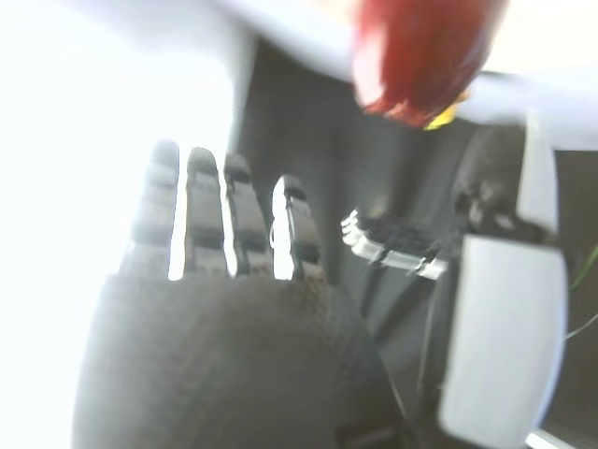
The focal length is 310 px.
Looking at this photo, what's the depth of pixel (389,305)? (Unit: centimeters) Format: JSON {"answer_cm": 99.6}
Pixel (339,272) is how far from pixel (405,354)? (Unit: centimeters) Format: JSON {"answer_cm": 39.2}
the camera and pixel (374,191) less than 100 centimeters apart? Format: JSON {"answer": true}
